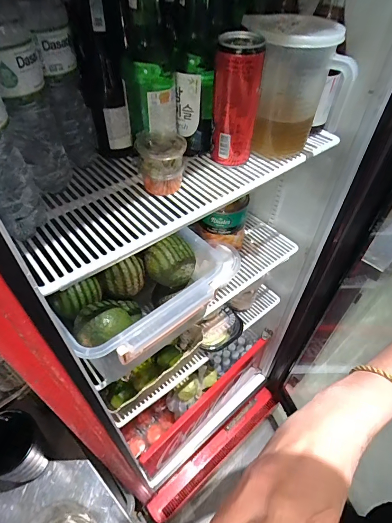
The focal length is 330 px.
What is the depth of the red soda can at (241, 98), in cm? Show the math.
Opposite edges: (243, 30), (225, 165)
True size ≈ 17.6 cm
Apparent size = √((243 - 225)² + (165 - 30)²) = 136 px
Distance from the camera = focal length × true size / apparent size = 330 × 17.6 / 136 = 42.7 cm
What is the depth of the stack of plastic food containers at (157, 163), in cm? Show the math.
Opposite edges: (160, 132), (160, 196)
True size ≈ 8.1 cm
Apparent size = 196 - 132 = 64 px
Distance from the camera = focal length × true size / apparent size = 330 × 8.1 / 64 = 41.8 cm
